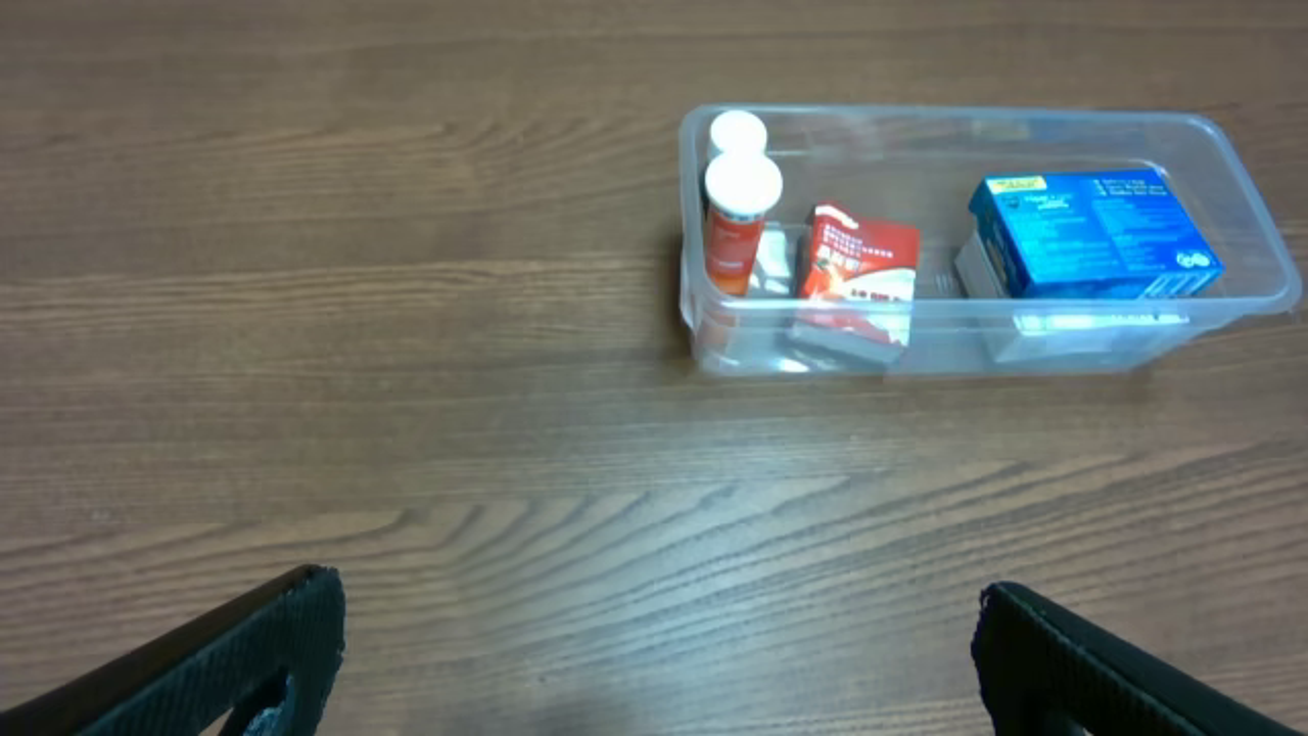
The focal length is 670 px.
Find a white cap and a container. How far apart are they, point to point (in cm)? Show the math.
White cap: at (742, 176), depth ≈ 29.7 cm
Container: at (896, 162), depth ≈ 40.8 cm
Gap across the image ≈ 11.7 cm
Depth gap = 40.8 - 29.7 = 11.1 cm
Total distance = √(gap across the image² + depth gap²) = √(11.7² + 11.1²) = 16.1 cm
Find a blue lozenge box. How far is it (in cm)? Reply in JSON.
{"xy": [1088, 234], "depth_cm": 38.1}
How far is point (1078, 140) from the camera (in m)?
0.394
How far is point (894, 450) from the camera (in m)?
0.394
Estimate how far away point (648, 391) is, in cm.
40.2
